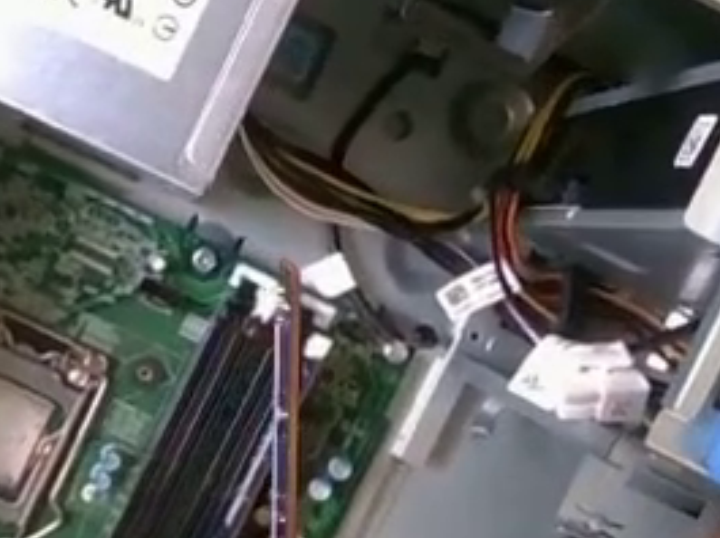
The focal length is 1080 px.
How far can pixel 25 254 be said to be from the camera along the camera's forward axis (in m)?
0.350

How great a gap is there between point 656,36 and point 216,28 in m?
0.115

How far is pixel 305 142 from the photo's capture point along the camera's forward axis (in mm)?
372

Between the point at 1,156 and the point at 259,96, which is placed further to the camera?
the point at 259,96

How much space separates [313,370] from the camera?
0.361 m

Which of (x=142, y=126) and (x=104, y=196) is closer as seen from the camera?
(x=142, y=126)

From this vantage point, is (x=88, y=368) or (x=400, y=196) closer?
(x=88, y=368)

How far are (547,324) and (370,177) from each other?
77mm

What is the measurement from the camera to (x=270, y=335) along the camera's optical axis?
1.176ft

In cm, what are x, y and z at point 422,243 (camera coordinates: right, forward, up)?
(2.0, 37.0, 0.9)

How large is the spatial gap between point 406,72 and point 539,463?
5.88 inches

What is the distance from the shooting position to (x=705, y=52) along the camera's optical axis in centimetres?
26.6

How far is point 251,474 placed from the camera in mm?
352

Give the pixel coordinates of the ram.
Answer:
[292, 449]

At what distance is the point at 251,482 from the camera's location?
1.150 ft

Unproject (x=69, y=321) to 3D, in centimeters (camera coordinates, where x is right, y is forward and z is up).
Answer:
(-9.8, 35.3, -1.8)

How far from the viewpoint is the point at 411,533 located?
396 millimetres

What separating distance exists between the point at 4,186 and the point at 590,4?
204 millimetres
